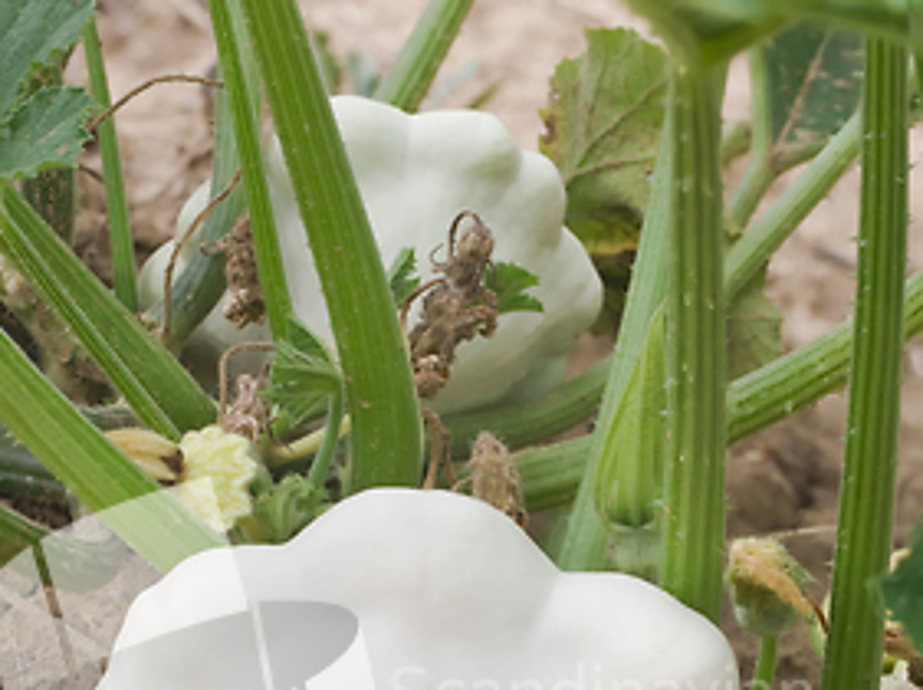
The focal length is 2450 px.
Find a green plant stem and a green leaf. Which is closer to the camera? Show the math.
Green plant stem: at (862, 481), depth ≈ 52.6 cm
Green leaf: at (609, 133), depth ≈ 75.1 cm
Depths: 52.6 < 75.1
Closer to the camera: green plant stem
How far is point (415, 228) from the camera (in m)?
0.653
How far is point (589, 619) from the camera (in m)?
0.530
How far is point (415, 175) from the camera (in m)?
0.660
